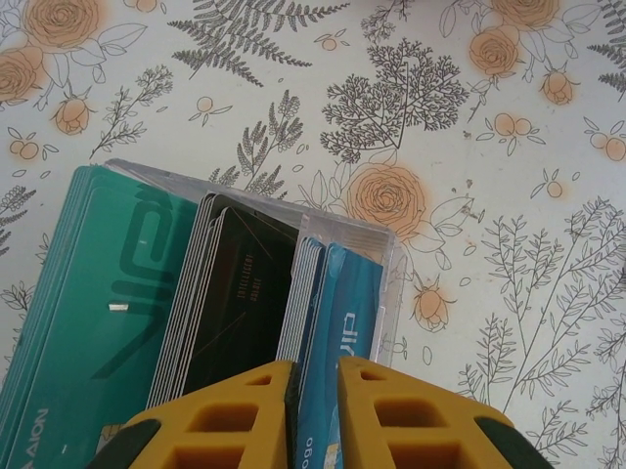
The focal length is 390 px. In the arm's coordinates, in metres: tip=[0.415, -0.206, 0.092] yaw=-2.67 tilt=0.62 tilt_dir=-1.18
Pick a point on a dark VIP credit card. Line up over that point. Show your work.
Dark VIP credit card: at (245, 305)
Spot straight below the gripper: (311, 357)
Gap right in the picture ≈ -0.022 m
Gap up in the picture ≈ 0.018 m
Picture right, in the arm's axes = (cos(yaw), sin(yaw)) = (cos(-2.67), sin(-2.67)) = (-0.891, -0.454)
Picture up, in the arm's axes = (-sin(yaw), cos(yaw)) = (0.454, -0.891)
Move = gap right × picture right + gap up × picture up = -0.022 × (-0.891, -0.454) + 0.018 × (0.454, -0.891) = (0.028, -0.006) m
Target = tip + move = (0.415, -0.206) + (0.028, -0.006) = (0.443, -0.212) m
Length of the move = √(0.028² + (-0.006)²) = 0.029 m
Lined up before the move (within 0.02 m)? 0.029 ≥ 0.02, so no
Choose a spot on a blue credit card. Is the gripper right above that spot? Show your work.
Blue credit card: at (344, 324)
Spot straight below the gripper: (311, 357)
Gap right in the picture ≈ 0.013 m
Gap up in the picture ≈ 0.010 m
Picture right, in the arm's axes = (cos(yaw), sin(yaw)) = (cos(-2.67), sin(-2.67)) = (-0.891, -0.454)
Picture up, in the arm's axes = (-sin(yaw), cos(yaw)) = (0.454, -0.891)
Move = gap right × picture right + gap up × picture up = 0.013 × (-0.891, -0.454) + 0.010 × (0.454, -0.891) = (-0.007, -0.015) m
Target = tip + move = (0.415, -0.206) + (-0.007, -0.015) = (0.408, -0.221) m
Length of the move = √((-0.007)² + (-0.015)²) = 0.017 m
Lined up (within 0.02 m)? 0.017 < 0.02, so yes
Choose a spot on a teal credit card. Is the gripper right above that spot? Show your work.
Teal credit card: at (96, 332)
Spot straight below the gripper: (311, 357)
Gap right in the picture ≈ -0.064 m
Gap up in the picture ≈ 0.010 m
Picture right, in the arm's axes = (cos(yaw), sin(yaw)) = (cos(-2.67), sin(-2.67)) = (-0.891, -0.454)
Picture up, in the arm's axes = (-sin(yaw), cos(yaw)) = (0.454, -0.891)
Move = gap right × picture right + gap up × picture up = -0.064 × (-0.891, -0.454) + 0.010 × (0.454, -0.891) = (0.062, 0.020) m
Target = tip + move = (0.415, -0.206) + (0.062, 0.020) = (0.477, -0.186) m
Length of the move = √(0.062² + 0.020²) = 0.065 m
Lined up (within 0.02 m)? 0.065 ≥ 0.02, so no
